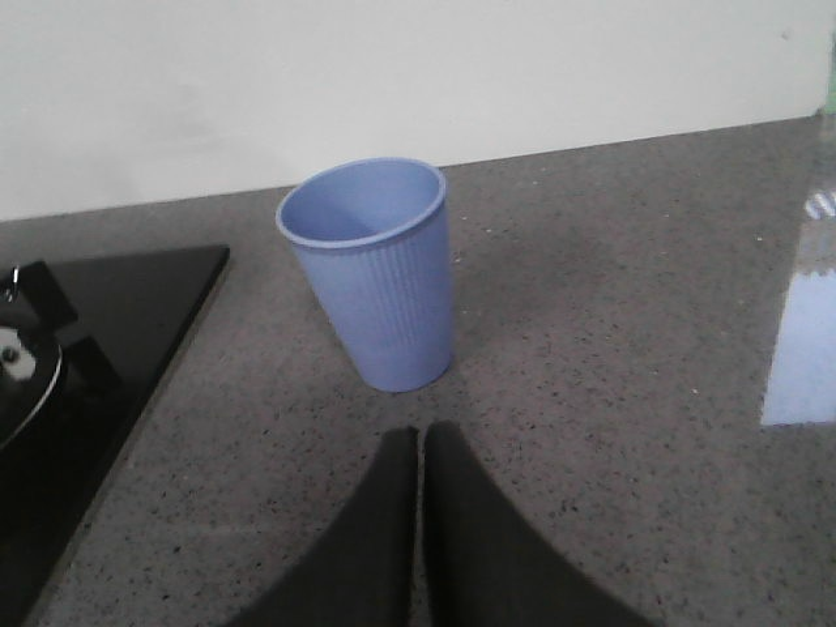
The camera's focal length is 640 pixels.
estimated width of the light blue ribbed cup located at (363, 225): 6.9 cm
the light blue ribbed cup located at (363, 225) estimated length: 12.1 cm
sensor-to-light blue ribbed cup located at (363, 225) distance: 34.6 cm
